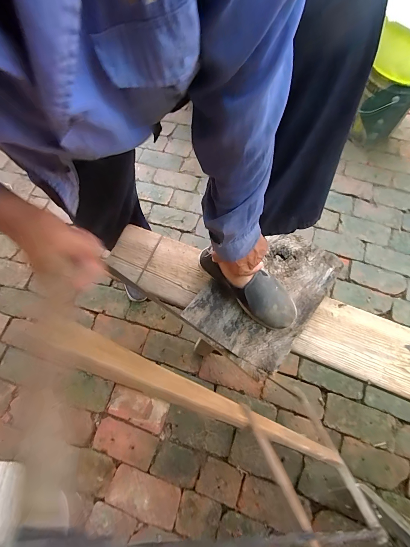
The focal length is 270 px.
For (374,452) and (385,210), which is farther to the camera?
(385,210)

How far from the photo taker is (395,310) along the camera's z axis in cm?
116.9

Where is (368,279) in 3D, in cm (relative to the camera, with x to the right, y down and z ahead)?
(72.8, 2.8, 121.5)

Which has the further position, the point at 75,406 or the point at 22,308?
the point at 22,308

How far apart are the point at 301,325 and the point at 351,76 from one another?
0.462 m

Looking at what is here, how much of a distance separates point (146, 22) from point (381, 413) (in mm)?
1286

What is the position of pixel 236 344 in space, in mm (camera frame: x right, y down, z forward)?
(68, 157, 600)

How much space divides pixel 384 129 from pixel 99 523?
2059mm

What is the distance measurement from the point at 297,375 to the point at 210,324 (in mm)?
631

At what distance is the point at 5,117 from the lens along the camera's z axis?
20.1 centimetres

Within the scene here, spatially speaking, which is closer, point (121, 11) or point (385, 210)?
point (121, 11)

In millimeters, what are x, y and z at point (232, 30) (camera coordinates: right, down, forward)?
(21, -190, 214)

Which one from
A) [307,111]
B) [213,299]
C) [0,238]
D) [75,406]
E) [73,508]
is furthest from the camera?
[0,238]

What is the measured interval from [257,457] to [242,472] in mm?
72

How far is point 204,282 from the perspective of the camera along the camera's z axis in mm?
685

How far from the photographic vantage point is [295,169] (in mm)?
391

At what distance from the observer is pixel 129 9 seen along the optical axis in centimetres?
17.6

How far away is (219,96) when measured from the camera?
0.287 m

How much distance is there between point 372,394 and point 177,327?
78.7 centimetres

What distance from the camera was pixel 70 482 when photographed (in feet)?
3.053

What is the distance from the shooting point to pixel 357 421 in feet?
3.313

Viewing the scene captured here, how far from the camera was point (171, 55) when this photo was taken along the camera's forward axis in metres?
0.203

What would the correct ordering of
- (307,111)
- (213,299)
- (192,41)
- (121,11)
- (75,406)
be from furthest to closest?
(75,406) → (213,299) → (307,111) → (192,41) → (121,11)
